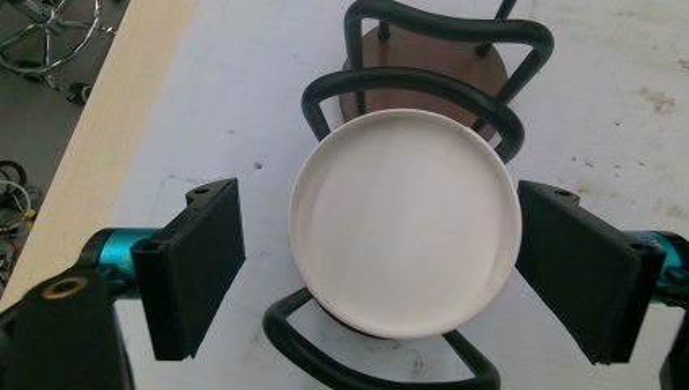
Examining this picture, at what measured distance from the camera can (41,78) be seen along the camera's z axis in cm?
103.6

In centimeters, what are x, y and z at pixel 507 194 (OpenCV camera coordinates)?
(3.4, 0.0, 7.4)

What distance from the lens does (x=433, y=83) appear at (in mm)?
100

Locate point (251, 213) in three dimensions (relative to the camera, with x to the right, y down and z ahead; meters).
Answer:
(-0.062, 0.012, 0.234)

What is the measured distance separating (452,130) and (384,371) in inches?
6.70

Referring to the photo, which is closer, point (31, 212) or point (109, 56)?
point (109, 56)

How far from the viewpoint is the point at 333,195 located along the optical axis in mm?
90

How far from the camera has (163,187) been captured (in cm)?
24.4

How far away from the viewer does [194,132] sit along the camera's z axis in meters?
0.249

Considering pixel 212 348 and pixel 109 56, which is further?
pixel 109 56

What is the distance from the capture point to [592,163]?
0.217 metres

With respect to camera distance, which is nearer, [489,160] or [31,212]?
[489,160]

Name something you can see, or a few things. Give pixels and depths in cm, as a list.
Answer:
- top cup [405,221]: 8.8 cm

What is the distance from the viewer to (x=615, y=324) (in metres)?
0.069

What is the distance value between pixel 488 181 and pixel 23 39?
4.501 ft

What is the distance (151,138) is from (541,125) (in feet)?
0.870

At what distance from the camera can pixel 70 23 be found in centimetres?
93.6

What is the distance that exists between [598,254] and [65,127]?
1295mm
